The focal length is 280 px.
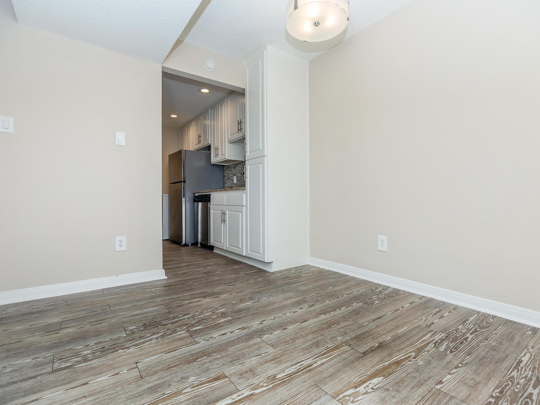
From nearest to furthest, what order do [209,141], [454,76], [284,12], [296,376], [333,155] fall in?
1. [296,376]
2. [454,76]
3. [284,12]
4. [333,155]
5. [209,141]

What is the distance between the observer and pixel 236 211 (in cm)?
325

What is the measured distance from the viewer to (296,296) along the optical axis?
207cm

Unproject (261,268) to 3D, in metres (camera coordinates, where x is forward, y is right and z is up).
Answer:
(2.90, -0.09, -0.68)

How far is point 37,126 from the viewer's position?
6.75 feet

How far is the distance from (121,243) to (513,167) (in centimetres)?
283

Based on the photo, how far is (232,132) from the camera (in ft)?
12.4

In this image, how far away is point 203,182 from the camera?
452cm

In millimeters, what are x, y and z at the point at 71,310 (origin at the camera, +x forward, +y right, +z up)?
(1814, -1267, -691)

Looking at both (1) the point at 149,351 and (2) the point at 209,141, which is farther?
(2) the point at 209,141

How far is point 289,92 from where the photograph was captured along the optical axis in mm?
2932

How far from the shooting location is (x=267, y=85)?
9.13 ft

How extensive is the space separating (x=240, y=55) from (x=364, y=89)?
137 centimetres

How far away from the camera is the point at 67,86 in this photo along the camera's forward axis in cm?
216

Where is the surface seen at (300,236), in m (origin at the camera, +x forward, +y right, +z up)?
(3.02, 0.33, -0.36)

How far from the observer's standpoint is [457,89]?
1.89m

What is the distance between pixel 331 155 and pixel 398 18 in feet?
3.95

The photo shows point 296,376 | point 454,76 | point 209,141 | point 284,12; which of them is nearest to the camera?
point 296,376

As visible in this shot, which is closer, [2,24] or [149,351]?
[149,351]

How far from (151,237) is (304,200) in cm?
156

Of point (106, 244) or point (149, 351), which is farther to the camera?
point (106, 244)

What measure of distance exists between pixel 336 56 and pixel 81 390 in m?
3.01

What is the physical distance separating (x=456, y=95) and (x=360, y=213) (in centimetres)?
112
